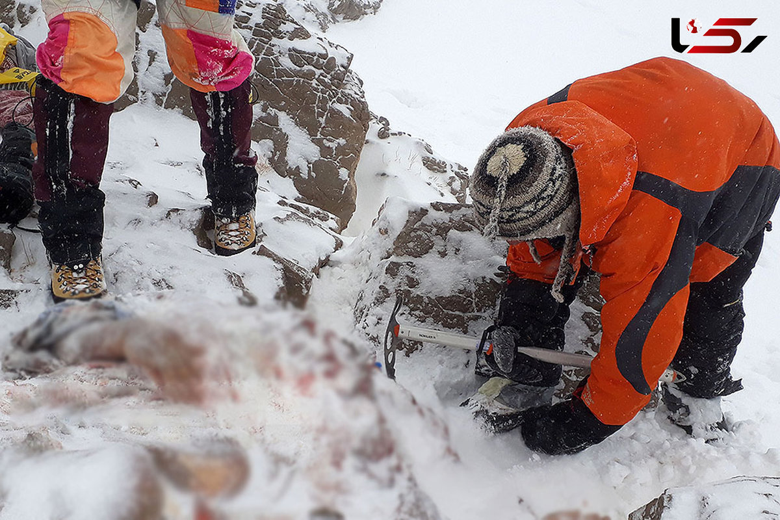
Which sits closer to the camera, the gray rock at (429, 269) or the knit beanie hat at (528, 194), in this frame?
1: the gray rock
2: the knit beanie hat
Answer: 2
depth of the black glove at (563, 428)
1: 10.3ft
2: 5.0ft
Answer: 2
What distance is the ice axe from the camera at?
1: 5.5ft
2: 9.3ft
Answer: 1
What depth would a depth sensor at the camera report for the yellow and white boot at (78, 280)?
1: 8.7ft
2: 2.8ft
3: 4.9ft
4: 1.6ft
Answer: 3
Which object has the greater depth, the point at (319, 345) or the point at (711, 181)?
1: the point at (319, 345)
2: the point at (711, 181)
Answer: 2
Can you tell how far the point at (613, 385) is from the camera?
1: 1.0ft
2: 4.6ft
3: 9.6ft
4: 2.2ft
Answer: 2
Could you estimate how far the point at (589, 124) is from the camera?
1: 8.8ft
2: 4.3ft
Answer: 2
